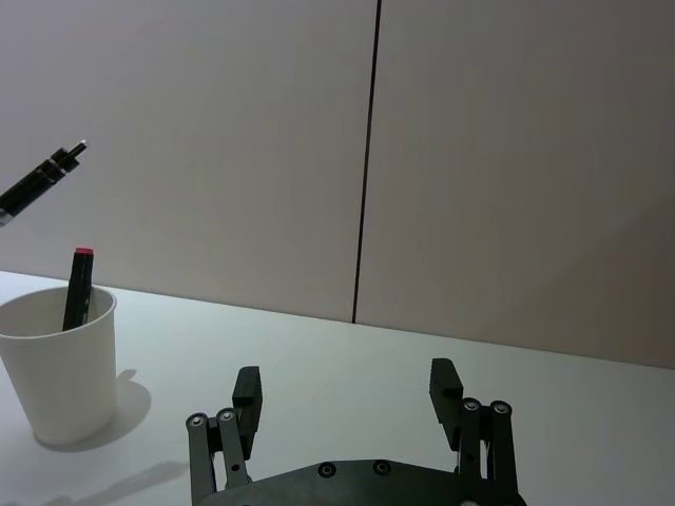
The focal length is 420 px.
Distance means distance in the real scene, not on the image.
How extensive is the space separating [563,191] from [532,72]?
12.8 centimetres

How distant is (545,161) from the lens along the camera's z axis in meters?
0.436

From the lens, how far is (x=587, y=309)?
0.480 m

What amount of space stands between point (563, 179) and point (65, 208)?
0.652 meters

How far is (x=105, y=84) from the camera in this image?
0.519 m

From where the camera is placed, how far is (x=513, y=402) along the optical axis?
429mm

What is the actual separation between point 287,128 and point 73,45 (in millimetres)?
290

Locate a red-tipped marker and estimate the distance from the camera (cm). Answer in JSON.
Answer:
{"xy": [74, 288], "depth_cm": 35.7}

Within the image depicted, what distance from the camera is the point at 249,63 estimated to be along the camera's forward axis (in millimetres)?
474

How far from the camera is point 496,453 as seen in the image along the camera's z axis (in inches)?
5.04

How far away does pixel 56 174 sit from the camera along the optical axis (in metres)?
0.221

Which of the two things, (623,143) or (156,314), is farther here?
(156,314)

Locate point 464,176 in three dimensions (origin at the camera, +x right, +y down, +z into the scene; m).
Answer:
(0.144, -0.086, 0.463)

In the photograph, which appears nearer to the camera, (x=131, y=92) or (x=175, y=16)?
(x=175, y=16)

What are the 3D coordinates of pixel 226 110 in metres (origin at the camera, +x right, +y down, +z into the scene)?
(-0.131, -0.173, 0.499)

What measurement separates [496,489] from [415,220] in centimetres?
41.3

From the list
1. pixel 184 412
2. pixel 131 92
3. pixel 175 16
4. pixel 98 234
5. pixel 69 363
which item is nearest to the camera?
pixel 69 363

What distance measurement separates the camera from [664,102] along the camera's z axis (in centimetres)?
39.2
